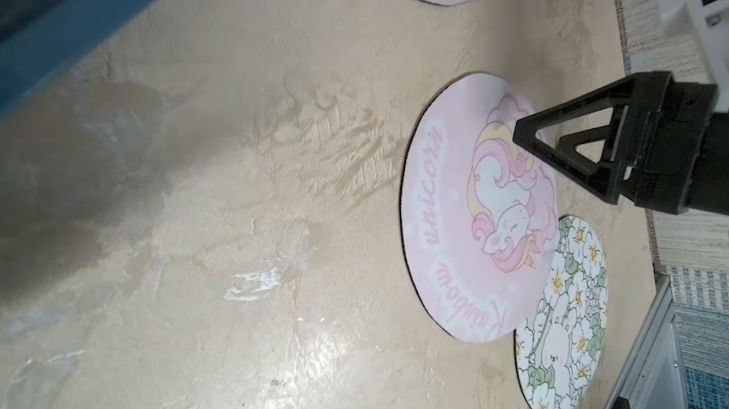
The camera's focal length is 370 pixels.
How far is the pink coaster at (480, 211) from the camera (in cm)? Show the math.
Real span ≈ 17.2 cm
Opposite edges: (466, 76), (491, 340)
Span in the image = √((491 - 466)² + (340 - 76)²) = 265 px
Distance = focal length × real span / span in the image = 370 × 17.2 / 265 = 24.0 cm
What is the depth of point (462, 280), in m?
0.24
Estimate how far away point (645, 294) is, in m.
0.47
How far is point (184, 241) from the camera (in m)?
0.14
